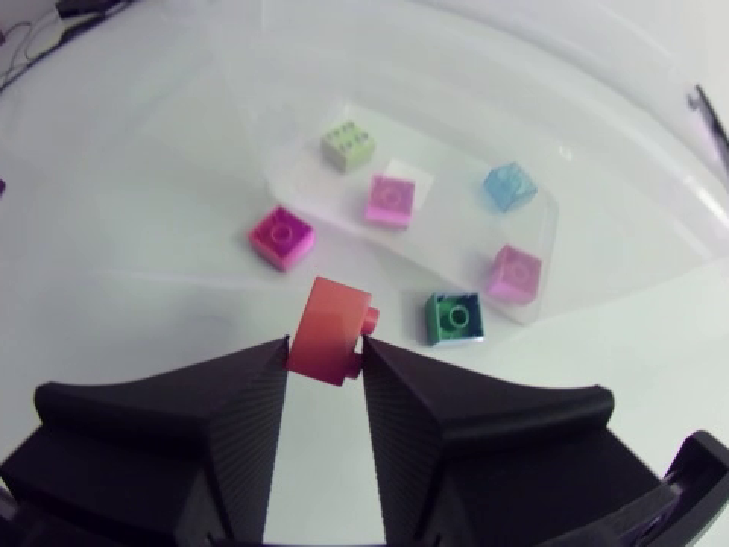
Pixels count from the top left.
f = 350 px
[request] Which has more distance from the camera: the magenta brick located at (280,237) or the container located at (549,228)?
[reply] The farther one is the container.
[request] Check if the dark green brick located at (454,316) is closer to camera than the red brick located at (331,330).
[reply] No.
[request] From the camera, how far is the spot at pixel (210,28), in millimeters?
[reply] I'd estimate 363 mm.
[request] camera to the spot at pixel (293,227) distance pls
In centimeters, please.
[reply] Roughly 22.5 cm from the viewpoint.
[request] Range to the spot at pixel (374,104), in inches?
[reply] Estimated at 12.1 in.
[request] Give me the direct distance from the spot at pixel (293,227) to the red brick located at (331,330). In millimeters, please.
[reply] Around 129 mm, point to point.
